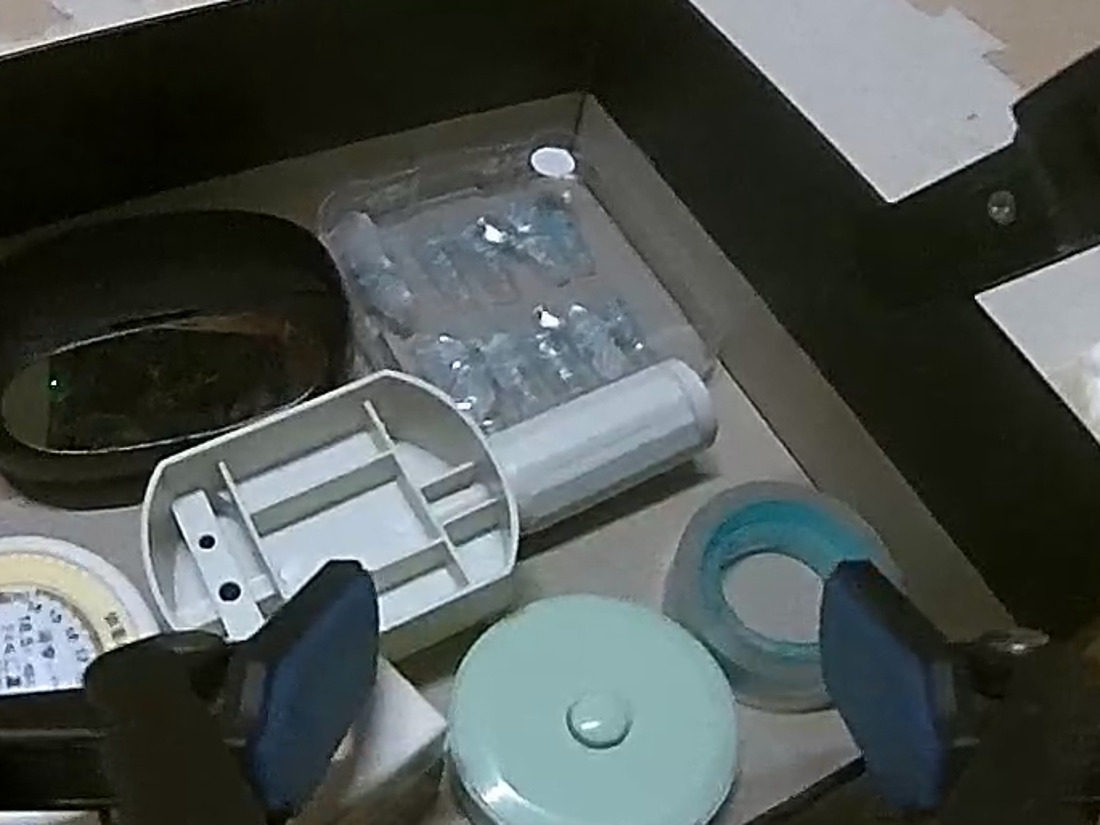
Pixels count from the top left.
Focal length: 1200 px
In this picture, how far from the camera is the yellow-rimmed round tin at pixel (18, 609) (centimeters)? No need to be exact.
approximately 18 centimeters
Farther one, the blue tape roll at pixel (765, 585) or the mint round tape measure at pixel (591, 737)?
the blue tape roll
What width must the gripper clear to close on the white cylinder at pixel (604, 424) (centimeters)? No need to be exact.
approximately 2 centimeters
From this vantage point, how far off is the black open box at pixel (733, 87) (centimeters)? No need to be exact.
approximately 24 centimeters
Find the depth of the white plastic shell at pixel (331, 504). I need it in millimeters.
approximately 208 millimeters
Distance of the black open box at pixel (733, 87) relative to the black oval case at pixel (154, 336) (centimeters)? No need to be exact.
approximately 12 centimeters
